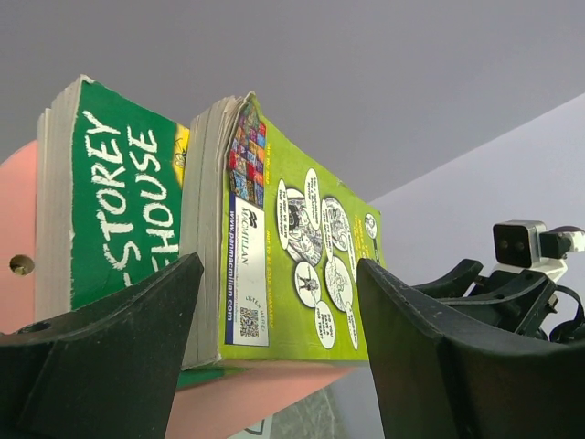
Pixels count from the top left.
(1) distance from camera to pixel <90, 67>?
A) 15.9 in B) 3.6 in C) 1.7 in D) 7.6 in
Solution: A)
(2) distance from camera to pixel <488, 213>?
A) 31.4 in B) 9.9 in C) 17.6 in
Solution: A)
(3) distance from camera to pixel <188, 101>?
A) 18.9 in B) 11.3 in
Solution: A)
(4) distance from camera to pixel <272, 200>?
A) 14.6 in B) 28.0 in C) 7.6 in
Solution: C)
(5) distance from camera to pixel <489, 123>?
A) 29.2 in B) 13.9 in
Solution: A)
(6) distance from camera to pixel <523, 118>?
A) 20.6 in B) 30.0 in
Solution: B)
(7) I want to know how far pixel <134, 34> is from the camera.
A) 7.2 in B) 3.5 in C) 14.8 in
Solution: C)
